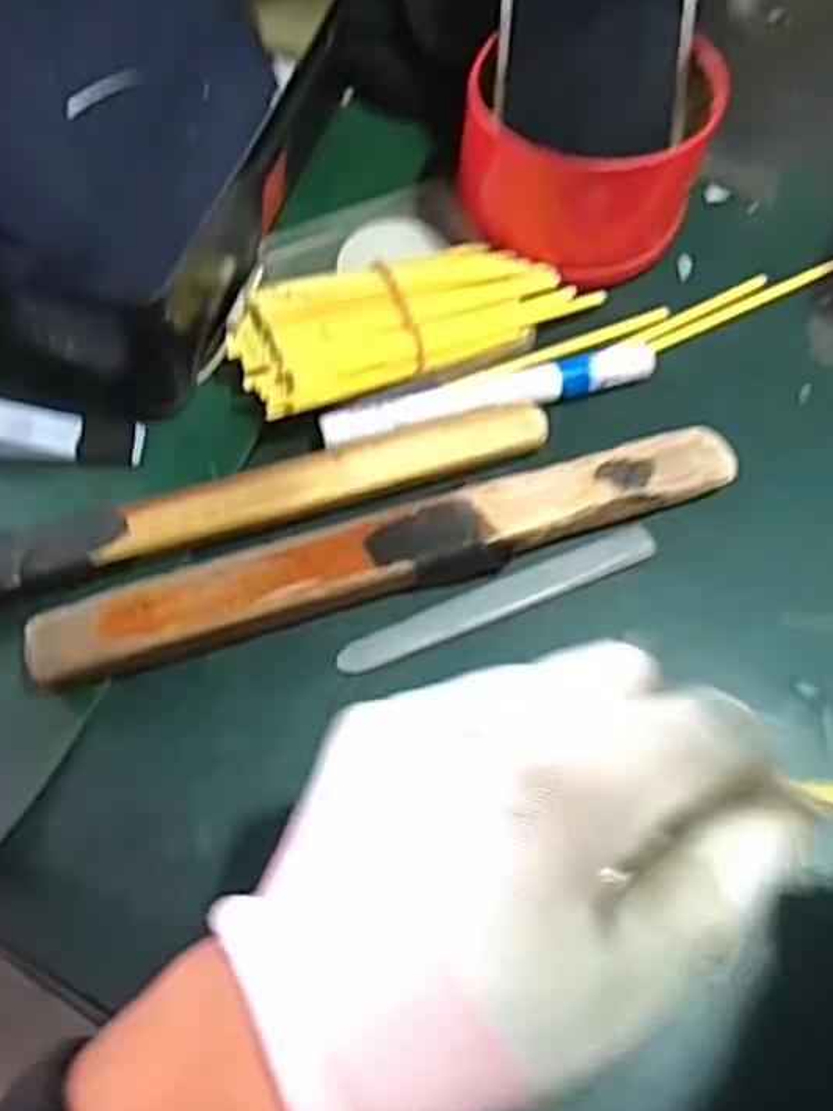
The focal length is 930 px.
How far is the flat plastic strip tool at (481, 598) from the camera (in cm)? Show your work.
Edges: (336, 666), (652, 536)
True size parallel to the image plane ≈ 13.3 cm
Apparent size = sqrt((652 - 336)^2 + (666 - 536)^2) = 342 px
Depth = focal length * true size / apparent size = 930 * 13.3 / 342 = 36.2 cm
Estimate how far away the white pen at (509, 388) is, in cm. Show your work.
Edges: (320, 430), (656, 359)
True size parallel to the image plane ≈ 14.3 cm
Apparent size = sqrt((656 - 320)^2 + (430 - 359)^2) = 343 px
Depth = focal length * true size / apparent size = 930 * 14.3 / 343 = 38.8 cm
